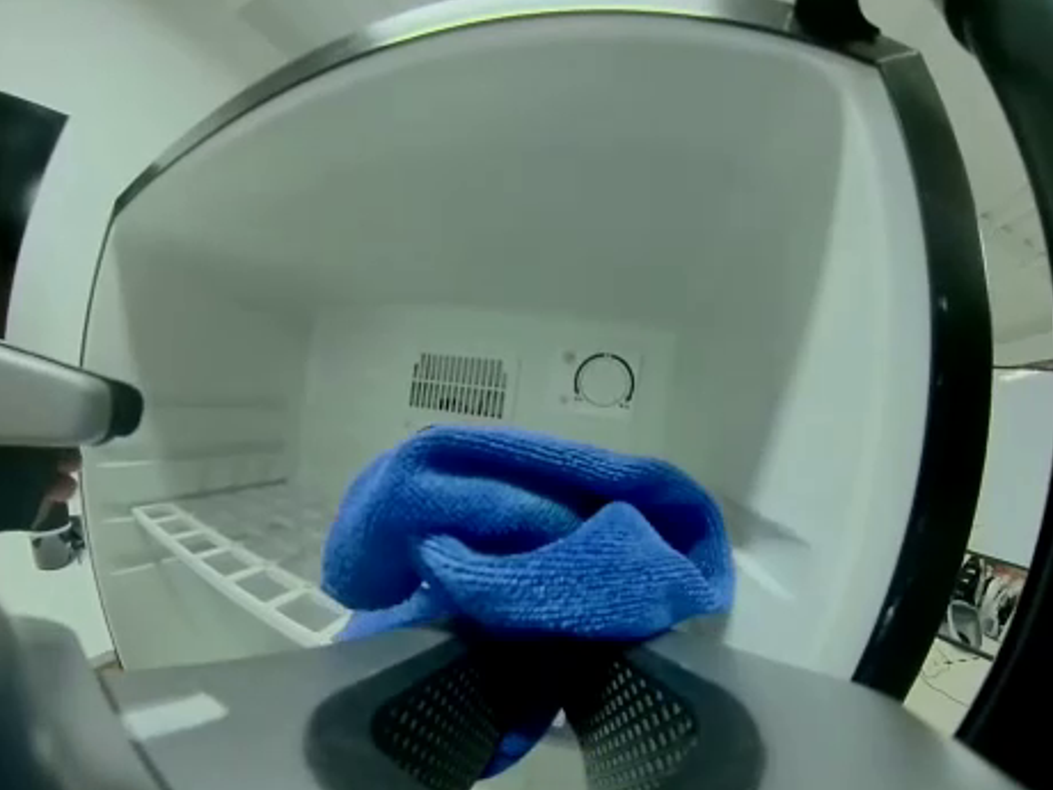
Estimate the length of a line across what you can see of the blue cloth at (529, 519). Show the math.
Actual size ≈ 4.9 cm
Opposite edges: (528, 637), (530, 433)
Size in the image = √((530 − 528)² + (637 − 433)²) = 204 px
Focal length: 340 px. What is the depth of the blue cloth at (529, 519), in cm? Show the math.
Depth = focal length × actual size ÷ size in the image = 340 × 4.9 ÷ 204 = 8.2 cm
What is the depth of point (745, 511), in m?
0.088
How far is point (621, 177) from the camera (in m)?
0.099
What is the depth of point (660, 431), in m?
0.245
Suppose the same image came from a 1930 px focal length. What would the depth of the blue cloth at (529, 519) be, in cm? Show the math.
Depth = focal length × actual size ÷ size in the image = 1930 × 4.9 ÷ 204 = 46.4 cm
